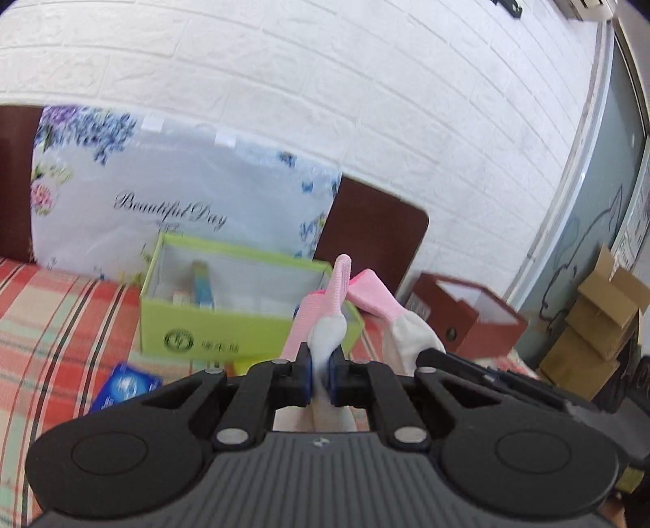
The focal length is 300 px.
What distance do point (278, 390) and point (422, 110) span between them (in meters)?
0.530

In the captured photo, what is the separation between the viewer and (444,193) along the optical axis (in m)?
0.567

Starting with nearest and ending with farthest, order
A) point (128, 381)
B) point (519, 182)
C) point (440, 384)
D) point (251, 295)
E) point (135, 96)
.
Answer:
point (440, 384) < point (128, 381) < point (135, 96) < point (251, 295) < point (519, 182)

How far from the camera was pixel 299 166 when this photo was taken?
1.395ft

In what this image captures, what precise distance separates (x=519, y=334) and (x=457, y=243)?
286 millimetres

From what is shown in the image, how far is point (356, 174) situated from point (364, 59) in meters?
0.198

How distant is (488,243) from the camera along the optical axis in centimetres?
69.5

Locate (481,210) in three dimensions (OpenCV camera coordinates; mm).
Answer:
(378, -150, 629)

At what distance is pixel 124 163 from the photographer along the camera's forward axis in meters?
0.329

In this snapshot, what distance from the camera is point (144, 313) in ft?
0.927

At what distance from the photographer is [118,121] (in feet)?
0.985

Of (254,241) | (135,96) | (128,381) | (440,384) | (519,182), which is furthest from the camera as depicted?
(519,182)

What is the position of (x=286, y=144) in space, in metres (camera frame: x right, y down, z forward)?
(-0.052, -0.196, 0.424)

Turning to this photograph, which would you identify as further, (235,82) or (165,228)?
(165,228)

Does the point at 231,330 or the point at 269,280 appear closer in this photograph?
the point at 231,330

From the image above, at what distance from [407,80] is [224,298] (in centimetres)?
48.0

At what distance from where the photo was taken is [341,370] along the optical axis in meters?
0.106

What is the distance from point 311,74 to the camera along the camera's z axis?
37.7 centimetres

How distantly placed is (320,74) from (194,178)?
24.1cm

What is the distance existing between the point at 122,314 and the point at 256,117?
33.6 centimetres

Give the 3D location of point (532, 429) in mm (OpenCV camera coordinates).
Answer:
(50, 37, 52)

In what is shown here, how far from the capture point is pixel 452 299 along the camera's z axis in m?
0.547

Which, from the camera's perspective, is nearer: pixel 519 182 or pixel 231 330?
pixel 231 330
